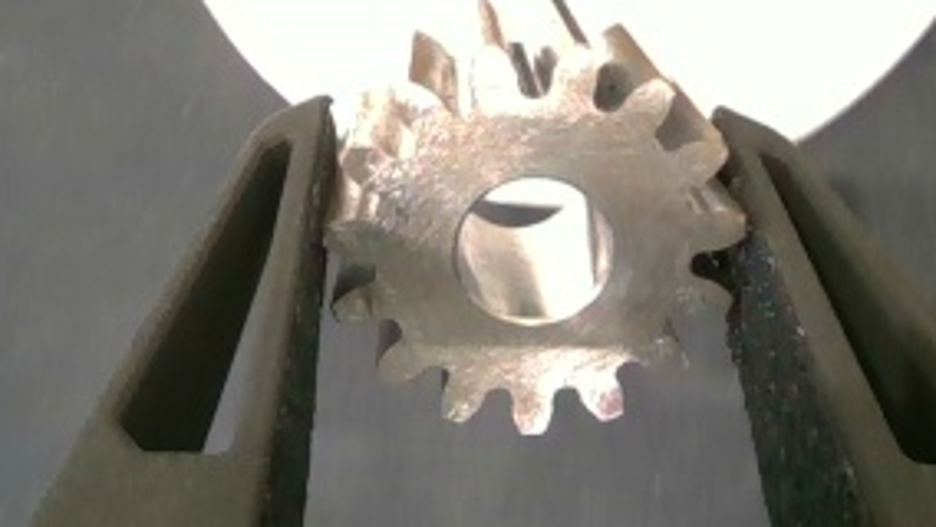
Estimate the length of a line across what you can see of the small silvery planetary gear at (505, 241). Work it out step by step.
True size ≈ 4.0 cm
Endpoints: (379, 358), (674, 86)
Size in pixels = sqrt((674 - 379)^2 + (358 - 86)^2) = 401 px
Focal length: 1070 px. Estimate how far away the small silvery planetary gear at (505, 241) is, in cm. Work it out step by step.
Distance from the camera = focal length * true size / size in pixels = 1070 * 4.0 / 401 = 10.7 cm
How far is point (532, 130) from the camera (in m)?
0.10
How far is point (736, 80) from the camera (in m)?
0.18
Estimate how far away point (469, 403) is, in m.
0.11
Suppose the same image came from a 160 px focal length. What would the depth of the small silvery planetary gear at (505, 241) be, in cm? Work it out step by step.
Distance from the camera = focal length * true size / size in pixels = 160 * 4.0 / 401 = 1.6 cm
